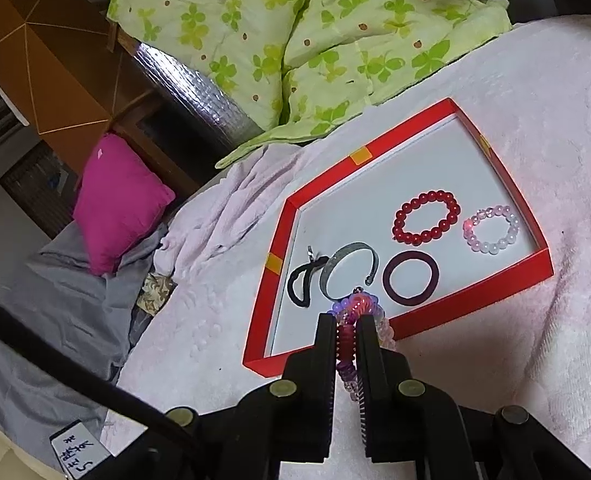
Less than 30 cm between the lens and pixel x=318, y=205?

nope

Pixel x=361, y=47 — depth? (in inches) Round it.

27 in

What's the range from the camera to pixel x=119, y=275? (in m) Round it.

0.85 m

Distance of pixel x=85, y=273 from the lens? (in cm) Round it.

89 cm

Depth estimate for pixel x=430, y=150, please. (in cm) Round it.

35 cm

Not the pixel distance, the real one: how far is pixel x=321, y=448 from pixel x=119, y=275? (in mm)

934 mm

